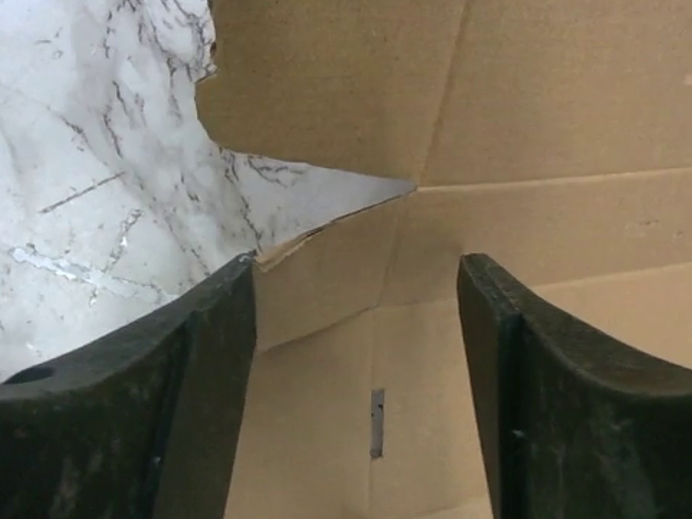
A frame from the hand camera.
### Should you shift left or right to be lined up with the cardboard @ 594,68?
Right

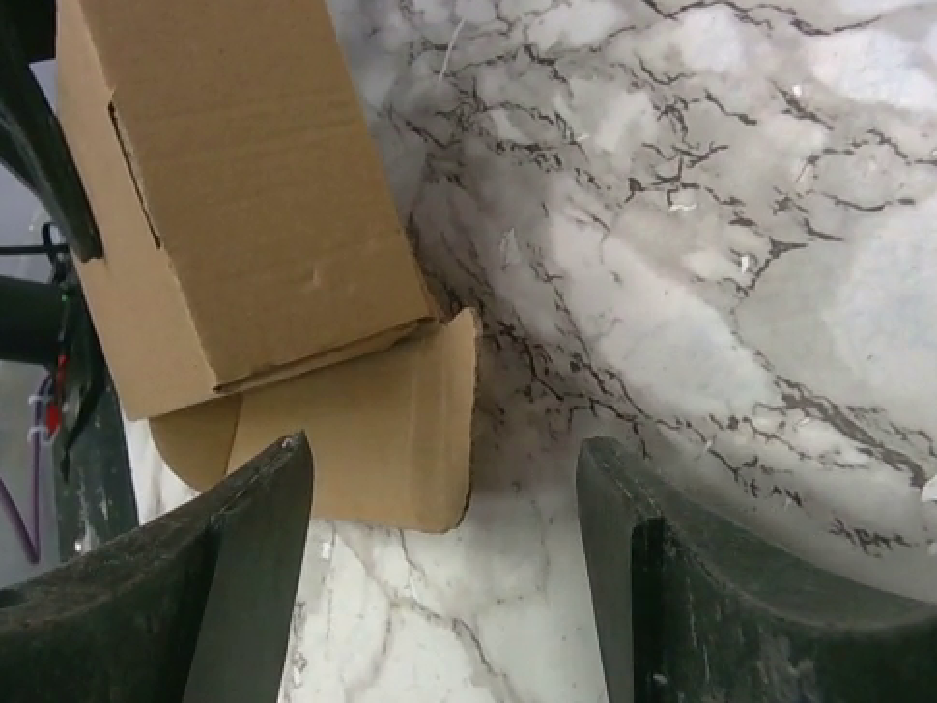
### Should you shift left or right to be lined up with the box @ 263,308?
Left

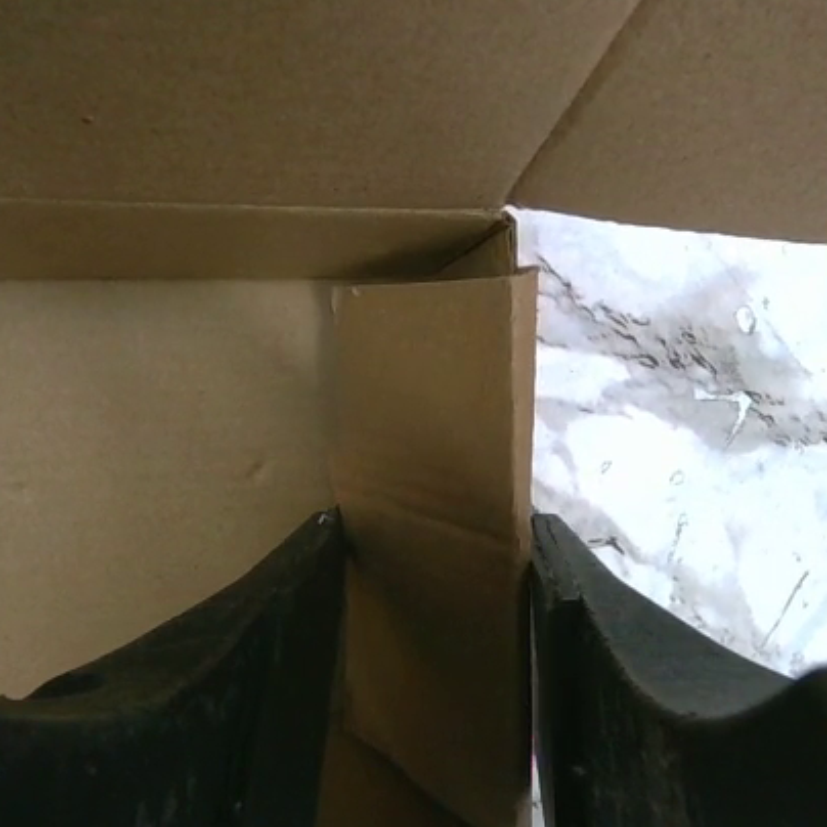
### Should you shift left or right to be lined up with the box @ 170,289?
Left

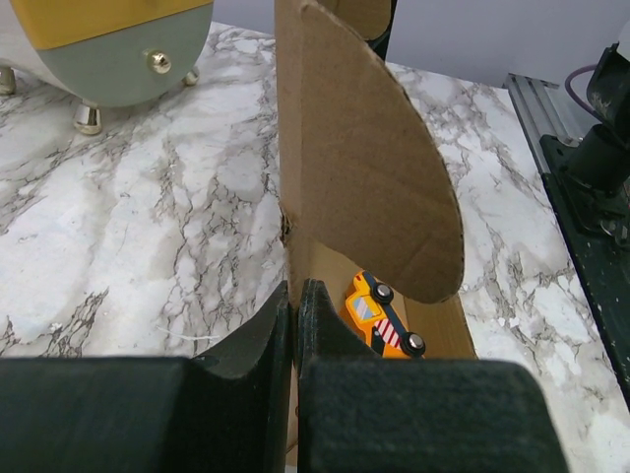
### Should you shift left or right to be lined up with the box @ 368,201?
Right

